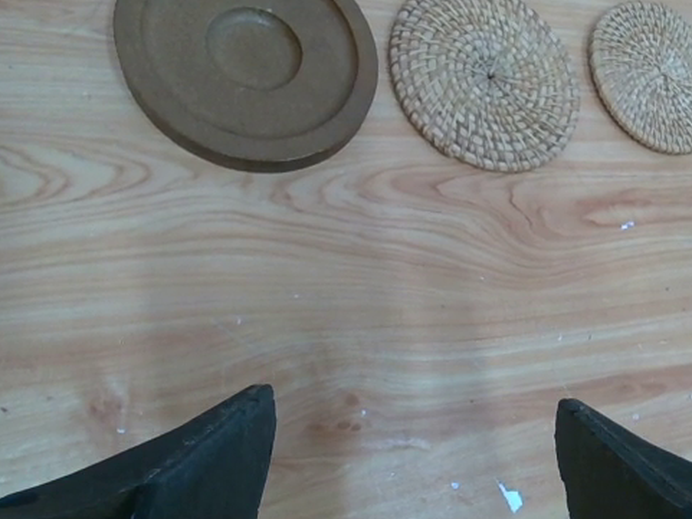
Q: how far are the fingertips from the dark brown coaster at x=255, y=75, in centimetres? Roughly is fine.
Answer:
~18cm
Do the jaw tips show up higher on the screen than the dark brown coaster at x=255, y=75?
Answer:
no
